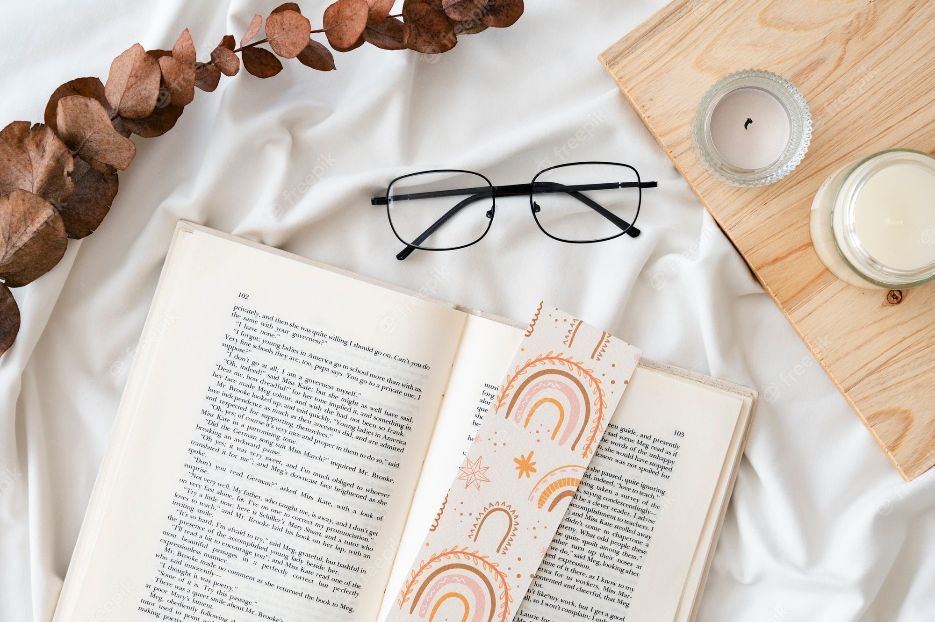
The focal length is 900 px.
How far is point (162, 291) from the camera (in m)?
0.422
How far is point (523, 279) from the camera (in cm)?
44.5
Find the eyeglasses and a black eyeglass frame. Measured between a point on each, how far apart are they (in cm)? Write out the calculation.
Eyeglasses: pixel (550, 203), depth ~ 44.4 cm
Black eyeglass frame: pixel (513, 191), depth ~ 44.3 cm
Gap across the image ~ 1.9 cm
Depth gap = 44.4 - 44.3 = 0.1 cm
Total distance = sqrt(gap across the image**2 + depth gap**2) = sqrt(1.9**2 + 0.1**2) = 1.9 cm
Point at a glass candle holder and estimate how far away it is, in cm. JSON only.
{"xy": [751, 128], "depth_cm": 41.4}
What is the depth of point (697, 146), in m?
0.412
